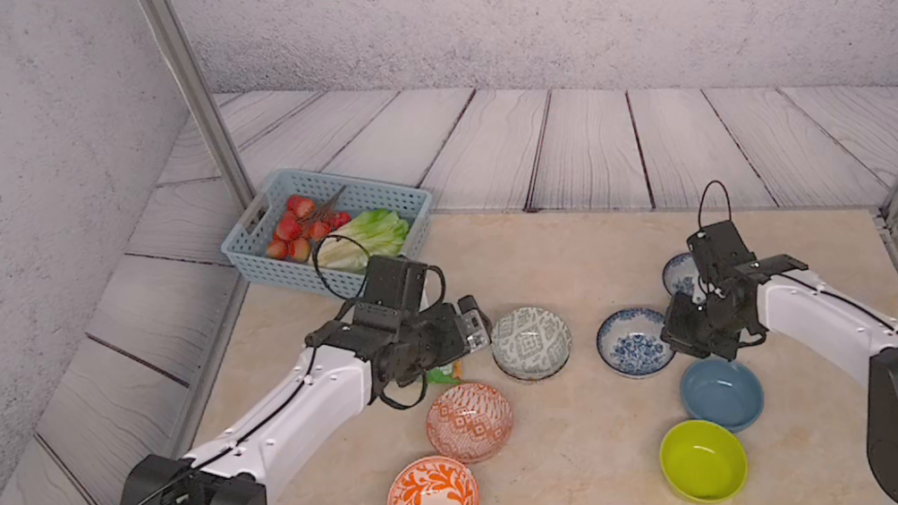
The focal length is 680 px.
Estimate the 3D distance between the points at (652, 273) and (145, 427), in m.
0.80
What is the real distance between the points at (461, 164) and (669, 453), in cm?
60.3
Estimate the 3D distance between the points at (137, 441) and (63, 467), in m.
0.14
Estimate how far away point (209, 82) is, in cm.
106.0
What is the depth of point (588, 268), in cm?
116.1
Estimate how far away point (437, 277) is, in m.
0.74
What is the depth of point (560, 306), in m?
1.11
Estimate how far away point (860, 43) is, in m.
1.02
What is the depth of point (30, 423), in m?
0.72
